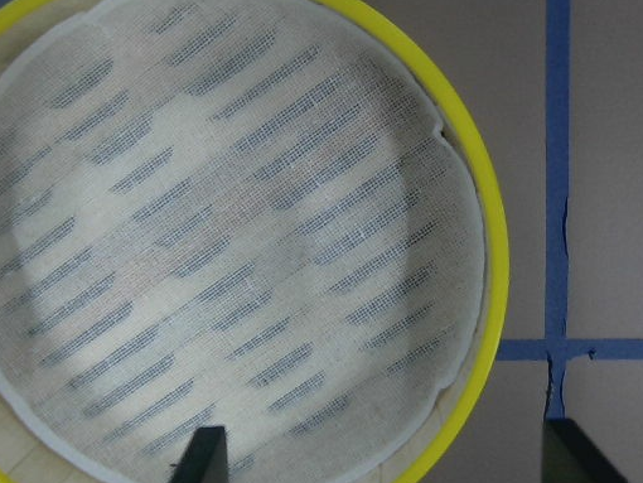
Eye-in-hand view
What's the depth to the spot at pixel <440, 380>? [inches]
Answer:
9.2 in
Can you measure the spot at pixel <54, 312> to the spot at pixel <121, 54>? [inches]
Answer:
4.3 in
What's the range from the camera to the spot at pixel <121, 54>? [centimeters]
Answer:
22.6 cm
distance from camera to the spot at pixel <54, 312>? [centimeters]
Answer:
24.5 cm
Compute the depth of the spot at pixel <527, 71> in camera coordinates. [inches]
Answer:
9.5 in
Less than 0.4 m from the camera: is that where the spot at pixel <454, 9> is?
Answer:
yes
